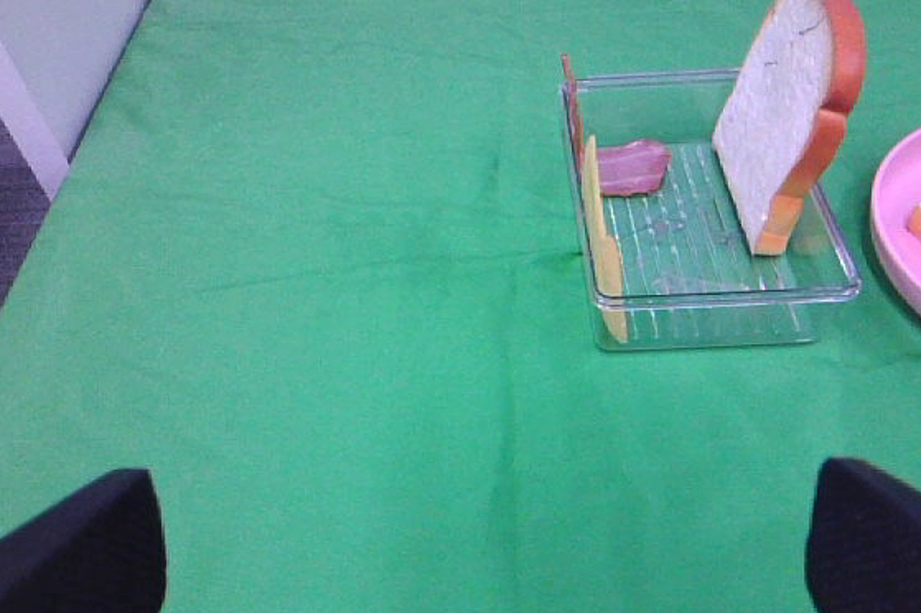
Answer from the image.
The end effector points straight at the bread at x=781, y=121 after shifting 16.7 cm to the right and 0.9 cm up.
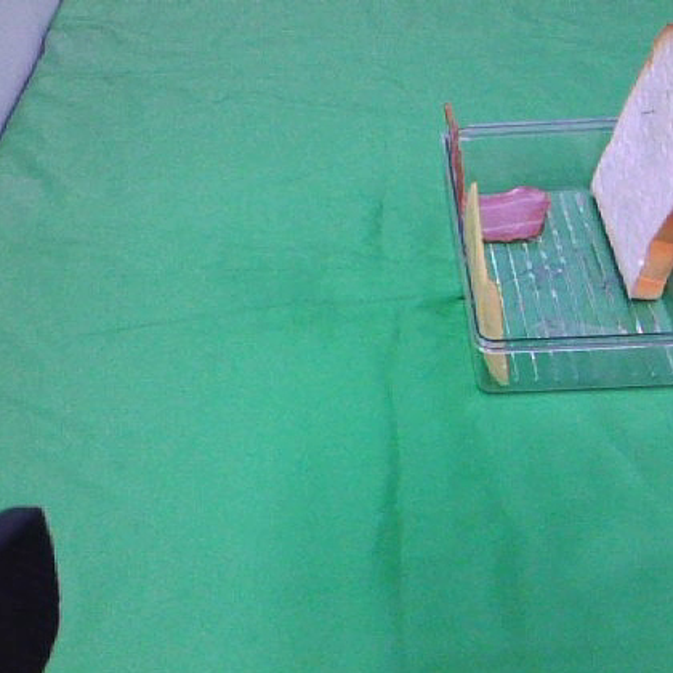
The end effector points straight at the bread at x=657, y=169 after shifting 16.7 cm to the right and 0.9 cm up.
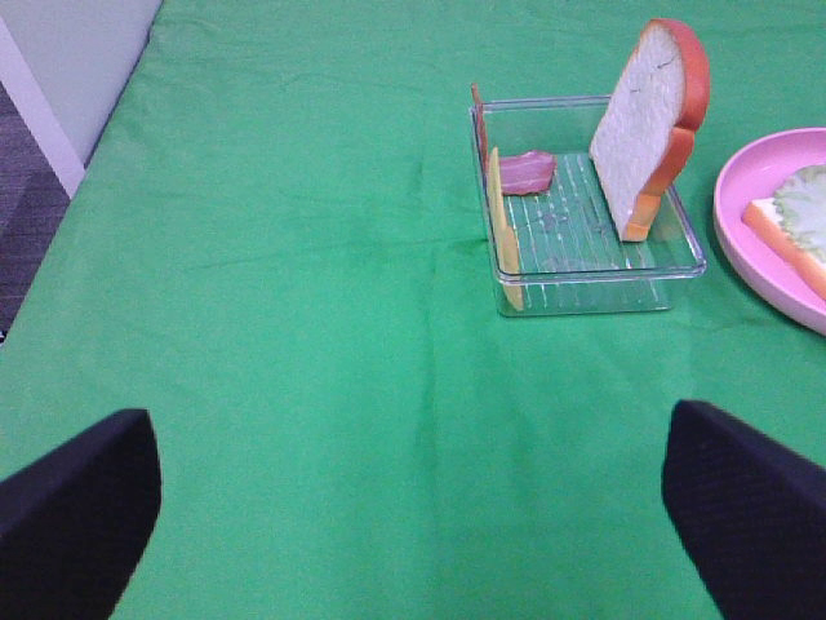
The end effector points straight at the bread at x=643, y=136 after shifting 16.7 cm to the right and 0.9 cm up.
